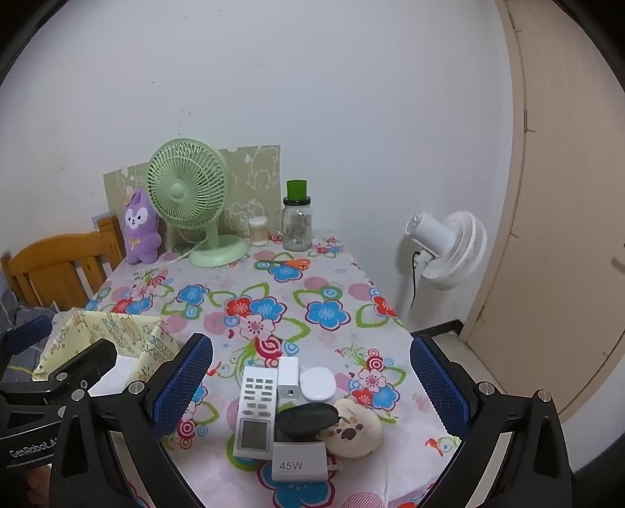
**From where the camera stands, is the spot at pixel (188, 138) or the spot at pixel (273, 87) closer?
[A] the spot at pixel (188, 138) [B] the spot at pixel (273, 87)**
A

**what is distance of the spot at pixel (399, 309) to the camera
[A] 1068 mm [B] 1973 mm**
A

**How far away does the spot at pixel (513, 313) sit from the point where this was shot?
[A] 858 mm [B] 1631 mm [C] 452 mm**
A

**Please tell me the depth of the spot at pixel (127, 274) as seen from the camera.
[A] 536 mm [B] 344 mm**
A

**Find the depth of the spot at pixel (367, 147).
[A] 312 mm [B] 683 mm**
B

